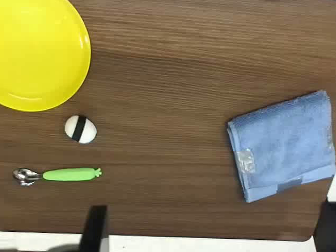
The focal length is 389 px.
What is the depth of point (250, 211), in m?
0.74
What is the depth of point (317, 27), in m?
0.59
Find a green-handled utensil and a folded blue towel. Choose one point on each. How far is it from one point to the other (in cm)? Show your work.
Green-handled utensil: at (71, 174), depth ≈ 66.1 cm
Folded blue towel: at (282, 145), depth ≈ 65.5 cm
Offset in the image plane ≈ 36.0 cm
Depth offset = 66.1 - 65.5 = 0.6 cm
Total distance = √(offset in the image plane² + depth offset²) = √(36.0² + 0.6²) = 36.0 cm
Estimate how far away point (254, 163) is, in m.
0.66
